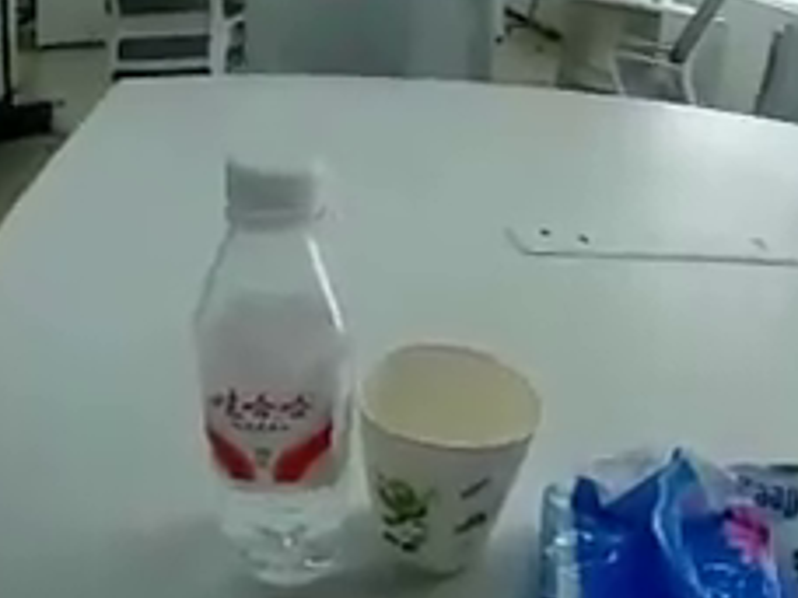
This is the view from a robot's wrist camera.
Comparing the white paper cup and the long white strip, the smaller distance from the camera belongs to the white paper cup.
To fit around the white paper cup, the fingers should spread 0.060 metres.
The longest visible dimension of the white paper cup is 0.099 metres.
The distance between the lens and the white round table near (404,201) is 0.654 metres.
